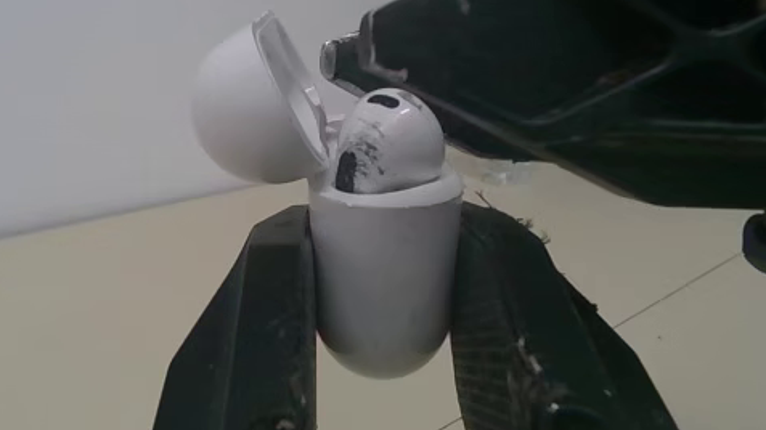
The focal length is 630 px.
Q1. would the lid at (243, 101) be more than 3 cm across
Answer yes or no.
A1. no

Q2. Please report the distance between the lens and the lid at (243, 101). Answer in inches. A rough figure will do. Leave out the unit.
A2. 3

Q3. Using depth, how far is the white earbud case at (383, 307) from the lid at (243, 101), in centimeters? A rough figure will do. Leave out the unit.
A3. 3

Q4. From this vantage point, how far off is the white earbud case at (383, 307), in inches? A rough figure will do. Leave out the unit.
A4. 3

